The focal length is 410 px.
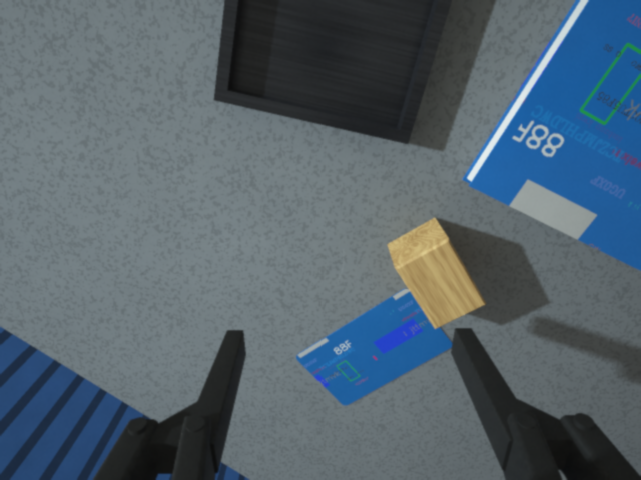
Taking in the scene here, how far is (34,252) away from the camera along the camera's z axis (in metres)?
0.239

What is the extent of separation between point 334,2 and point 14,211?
0.201 m

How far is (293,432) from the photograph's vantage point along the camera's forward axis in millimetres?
296

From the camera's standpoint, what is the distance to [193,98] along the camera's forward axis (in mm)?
203

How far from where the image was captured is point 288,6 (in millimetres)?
183

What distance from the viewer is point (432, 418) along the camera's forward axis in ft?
0.945

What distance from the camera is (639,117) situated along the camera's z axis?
0.630ft

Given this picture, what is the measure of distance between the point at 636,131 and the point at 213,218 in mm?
214

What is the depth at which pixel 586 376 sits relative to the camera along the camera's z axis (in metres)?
0.271

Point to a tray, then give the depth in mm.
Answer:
(332, 60), 192 mm

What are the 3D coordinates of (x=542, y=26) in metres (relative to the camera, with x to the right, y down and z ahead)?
(0.101, -0.097, 0.188)

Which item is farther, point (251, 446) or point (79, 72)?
point (251, 446)

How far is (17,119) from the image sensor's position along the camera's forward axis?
20.8 cm

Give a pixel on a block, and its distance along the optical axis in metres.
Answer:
[435, 274], 0.207 metres

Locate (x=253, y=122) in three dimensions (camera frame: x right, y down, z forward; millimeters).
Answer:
(-33, -59, 207)

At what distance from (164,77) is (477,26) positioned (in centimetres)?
14.8

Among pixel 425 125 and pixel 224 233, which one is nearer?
pixel 425 125

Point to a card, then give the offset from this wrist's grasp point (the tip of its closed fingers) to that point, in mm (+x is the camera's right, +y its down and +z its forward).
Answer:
(375,348), offset (24, 32, 113)

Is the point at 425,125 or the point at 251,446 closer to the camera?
the point at 425,125

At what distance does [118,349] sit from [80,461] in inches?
14.46
